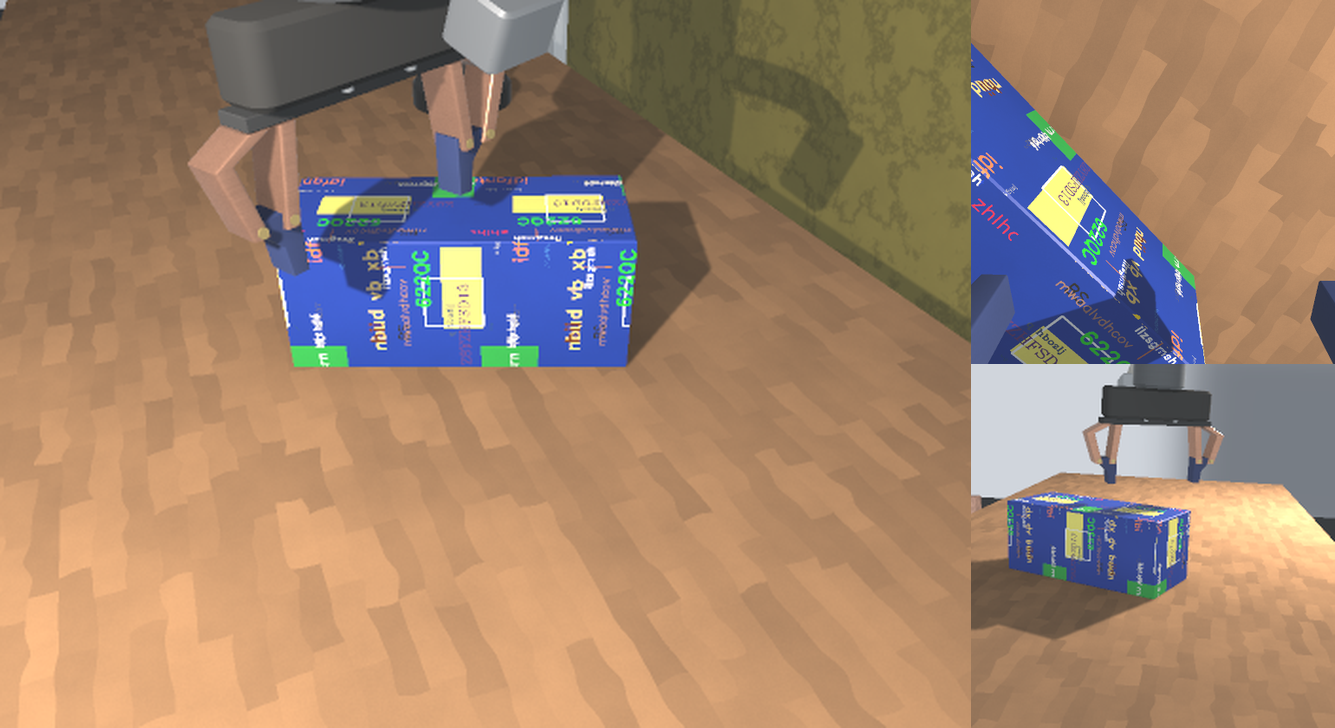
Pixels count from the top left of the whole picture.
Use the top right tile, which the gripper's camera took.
foreground pick, point 1266,157 vs point 1016,334: point 1016,334
point 1301,135 camera depth (cm): 19
range to point 1309,118 (cm): 18
point 1288,279 to point 974,214 dist (cm): 18
closer to camera (point 974,214 vs point 1288,279): point 974,214
